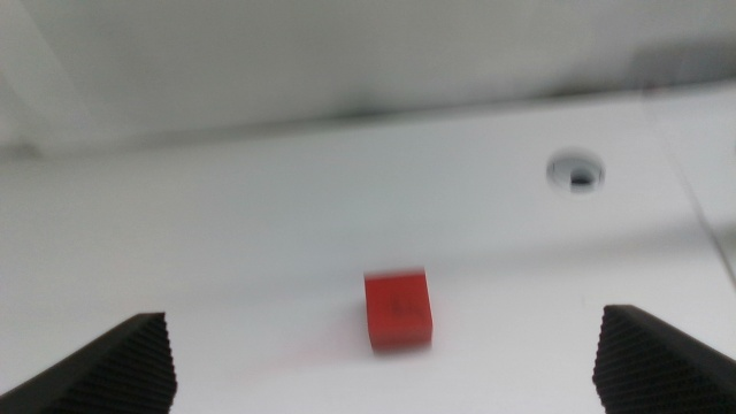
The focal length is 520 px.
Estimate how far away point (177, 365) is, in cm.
44.8
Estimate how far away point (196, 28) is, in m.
0.499
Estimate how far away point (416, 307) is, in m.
0.403
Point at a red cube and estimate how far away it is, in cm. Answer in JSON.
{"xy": [397, 297], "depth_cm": 40.6}
